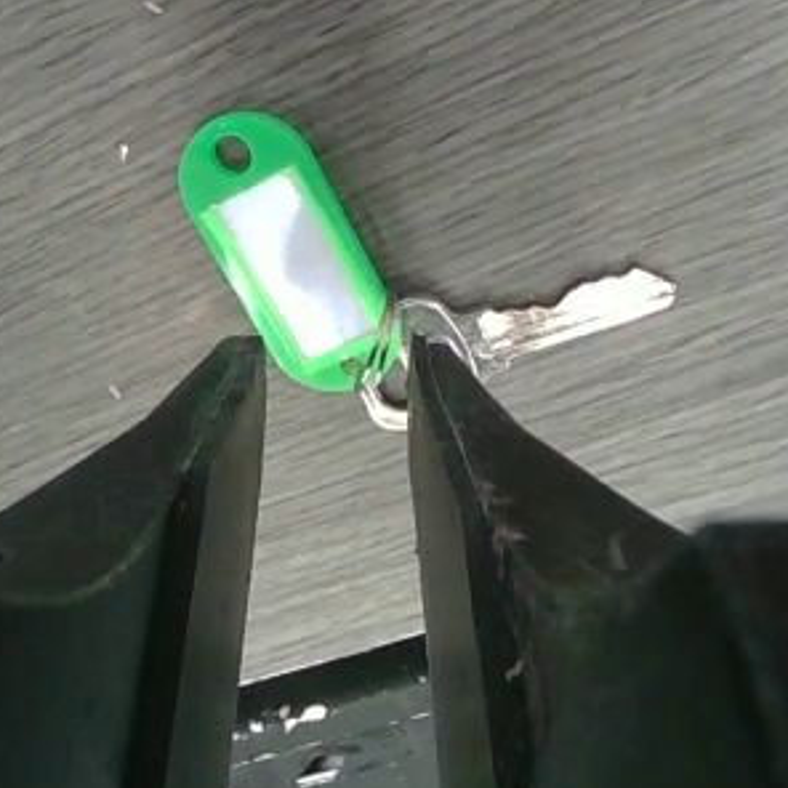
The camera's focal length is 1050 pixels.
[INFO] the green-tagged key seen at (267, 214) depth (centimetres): 16
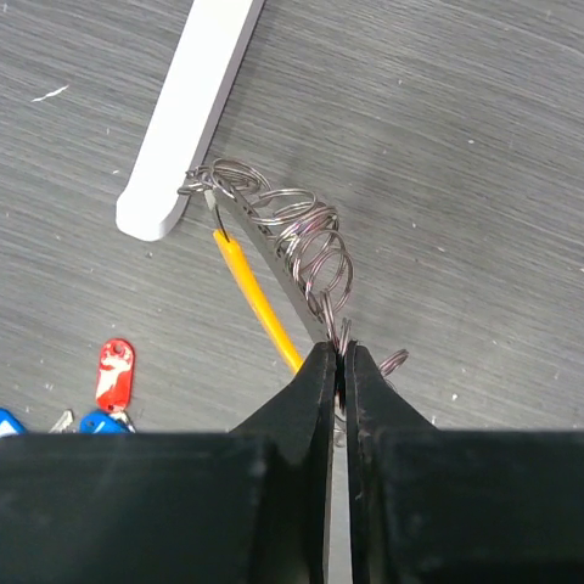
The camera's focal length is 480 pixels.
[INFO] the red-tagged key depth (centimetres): 30
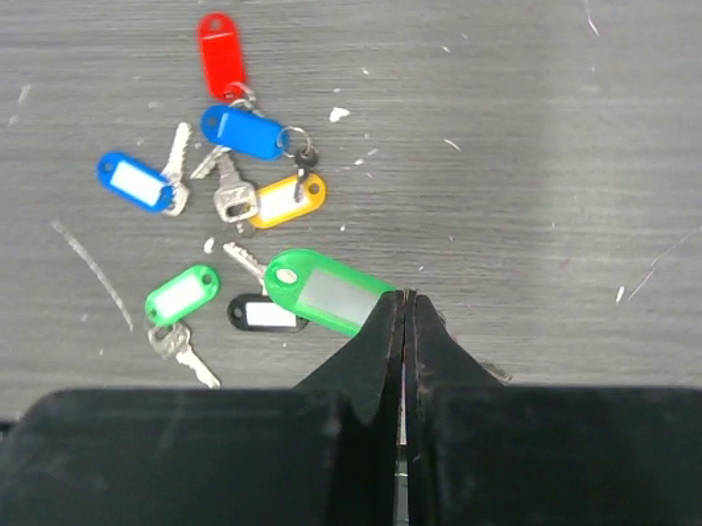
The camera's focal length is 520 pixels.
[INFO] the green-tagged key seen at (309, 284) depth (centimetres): 14
